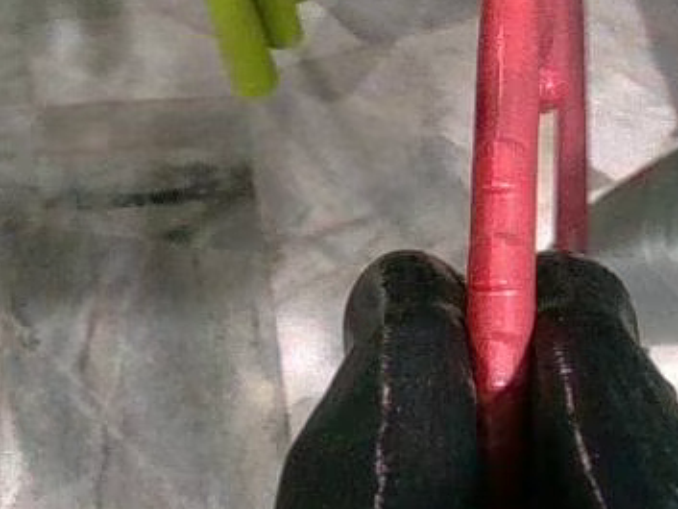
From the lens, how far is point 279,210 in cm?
95.7

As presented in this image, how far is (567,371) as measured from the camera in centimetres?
6.6

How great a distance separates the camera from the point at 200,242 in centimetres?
94.4

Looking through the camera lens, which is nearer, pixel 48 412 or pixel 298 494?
pixel 298 494

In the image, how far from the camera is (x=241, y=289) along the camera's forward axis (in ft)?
3.009

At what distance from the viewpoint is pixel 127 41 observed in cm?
107.1

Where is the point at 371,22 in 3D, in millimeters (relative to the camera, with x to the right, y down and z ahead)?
(47, -321, 1076)

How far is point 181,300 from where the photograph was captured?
915mm

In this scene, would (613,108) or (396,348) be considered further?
(613,108)

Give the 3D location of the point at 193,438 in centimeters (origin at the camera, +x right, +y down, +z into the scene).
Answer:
(-15.3, 19.8, 84.8)

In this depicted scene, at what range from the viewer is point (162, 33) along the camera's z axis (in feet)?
3.526

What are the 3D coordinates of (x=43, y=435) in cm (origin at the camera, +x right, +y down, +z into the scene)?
(-31.1, 19.2, 85.9)

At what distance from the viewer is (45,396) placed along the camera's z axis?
2.875 ft

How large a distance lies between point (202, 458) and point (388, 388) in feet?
2.671

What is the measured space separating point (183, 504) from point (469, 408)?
0.812m

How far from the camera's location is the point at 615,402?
0.204ft

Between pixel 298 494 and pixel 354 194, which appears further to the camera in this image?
pixel 354 194

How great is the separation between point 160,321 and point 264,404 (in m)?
0.155

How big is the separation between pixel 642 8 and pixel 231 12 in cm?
62.5

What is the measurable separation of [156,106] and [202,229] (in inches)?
7.50

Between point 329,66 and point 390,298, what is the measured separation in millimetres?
1004
